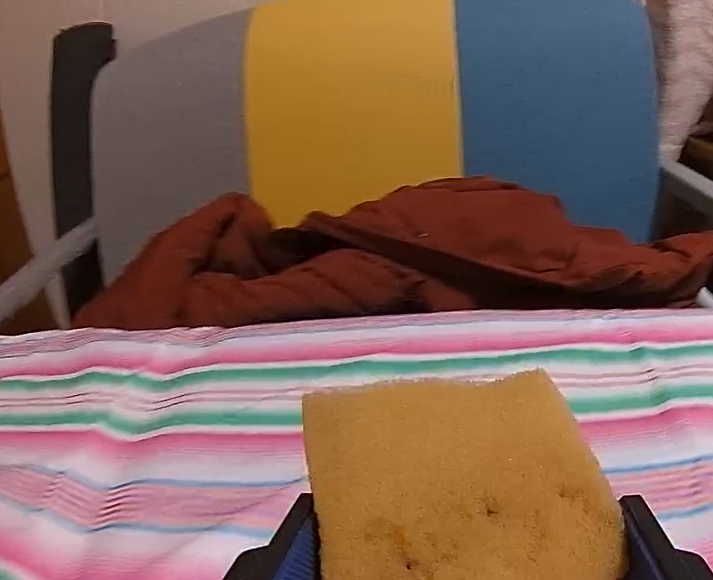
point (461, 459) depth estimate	10 cm
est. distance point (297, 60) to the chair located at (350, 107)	14 cm
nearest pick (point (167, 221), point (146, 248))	Point (146, 248)
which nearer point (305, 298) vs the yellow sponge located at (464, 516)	The yellow sponge located at (464, 516)
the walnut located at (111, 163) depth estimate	Can't see any walnut
